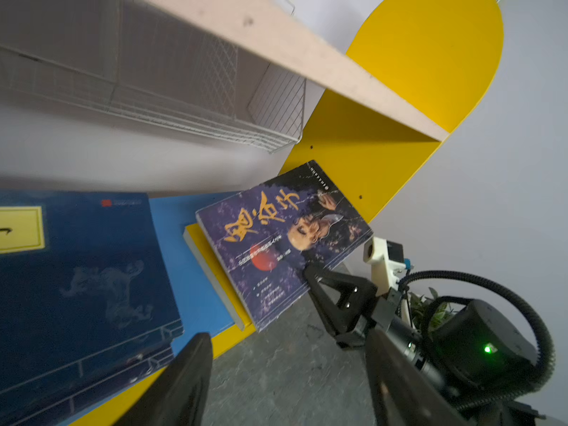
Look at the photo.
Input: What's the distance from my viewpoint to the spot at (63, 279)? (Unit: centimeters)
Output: 16.9 cm
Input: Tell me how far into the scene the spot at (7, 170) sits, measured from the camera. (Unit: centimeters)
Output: 35.1 cm
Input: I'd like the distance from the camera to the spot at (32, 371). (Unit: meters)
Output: 0.141 m
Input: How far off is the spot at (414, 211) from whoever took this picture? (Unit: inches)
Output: 25.2 in
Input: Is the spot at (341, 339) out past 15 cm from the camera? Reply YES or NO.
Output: YES
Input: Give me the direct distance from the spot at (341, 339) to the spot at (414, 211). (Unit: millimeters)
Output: 475 mm
